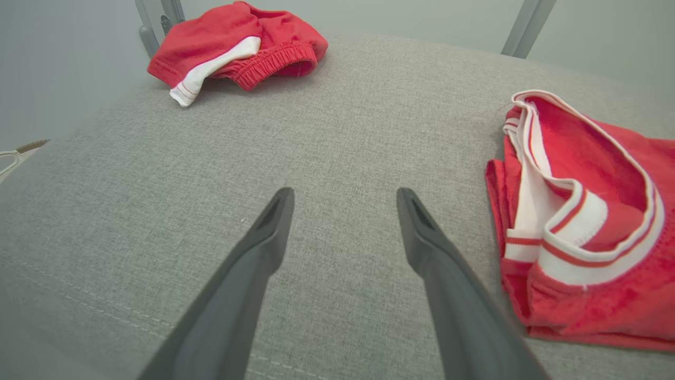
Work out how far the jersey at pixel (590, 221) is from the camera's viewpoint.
115 millimetres

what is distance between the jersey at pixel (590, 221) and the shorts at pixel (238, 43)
288 millimetres

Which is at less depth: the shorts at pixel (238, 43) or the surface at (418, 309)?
the surface at (418, 309)

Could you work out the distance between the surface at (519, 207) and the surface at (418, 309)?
82 millimetres

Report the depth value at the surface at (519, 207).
145 millimetres

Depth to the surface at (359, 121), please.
226 millimetres

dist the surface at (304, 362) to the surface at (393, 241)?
81 millimetres

